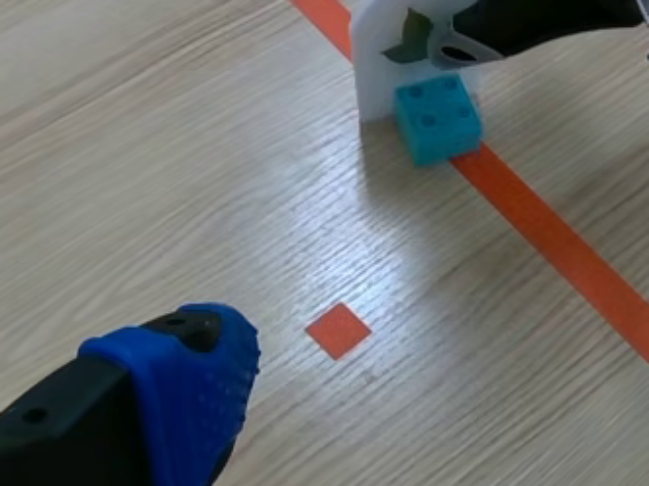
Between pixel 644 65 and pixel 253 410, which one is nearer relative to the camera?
pixel 253 410

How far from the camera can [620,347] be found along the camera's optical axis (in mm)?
303

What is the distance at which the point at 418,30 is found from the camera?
12.87 inches

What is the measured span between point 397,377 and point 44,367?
143mm

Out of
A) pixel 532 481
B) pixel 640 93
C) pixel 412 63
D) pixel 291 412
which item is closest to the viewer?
pixel 532 481

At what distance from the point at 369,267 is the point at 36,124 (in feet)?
0.579

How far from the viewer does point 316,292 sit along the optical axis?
32.9 cm

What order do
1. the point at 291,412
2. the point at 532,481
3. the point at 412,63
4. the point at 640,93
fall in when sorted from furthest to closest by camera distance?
the point at 640,93
the point at 412,63
the point at 291,412
the point at 532,481

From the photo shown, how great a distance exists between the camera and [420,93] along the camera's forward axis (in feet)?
1.162

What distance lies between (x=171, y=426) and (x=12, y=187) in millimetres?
298

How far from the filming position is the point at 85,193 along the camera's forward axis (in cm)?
36.5

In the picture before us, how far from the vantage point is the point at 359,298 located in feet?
1.067

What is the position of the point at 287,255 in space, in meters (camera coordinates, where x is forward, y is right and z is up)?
(0.339, -0.015, -0.006)

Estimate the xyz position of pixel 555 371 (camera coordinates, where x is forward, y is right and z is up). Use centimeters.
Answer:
(30.0, 9.3, -5.2)

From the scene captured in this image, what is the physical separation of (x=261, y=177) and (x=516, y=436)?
0.163 m

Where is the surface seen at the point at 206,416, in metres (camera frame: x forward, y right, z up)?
(0.109, -0.016, -0.024)

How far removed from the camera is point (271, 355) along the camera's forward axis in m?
0.316

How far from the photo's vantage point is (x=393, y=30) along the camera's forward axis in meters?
0.326

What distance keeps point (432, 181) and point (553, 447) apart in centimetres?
13.2

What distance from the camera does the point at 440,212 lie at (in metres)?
0.343

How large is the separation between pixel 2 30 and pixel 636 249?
1.084 feet

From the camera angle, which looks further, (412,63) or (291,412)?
(412,63)
